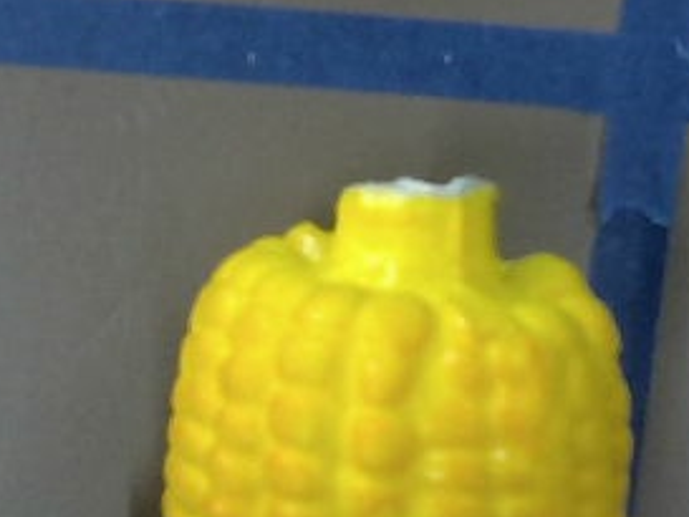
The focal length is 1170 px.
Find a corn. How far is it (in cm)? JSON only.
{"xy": [397, 472], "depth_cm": 11.0}
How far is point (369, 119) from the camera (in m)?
0.151
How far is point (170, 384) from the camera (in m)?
0.155
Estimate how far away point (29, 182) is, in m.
0.152
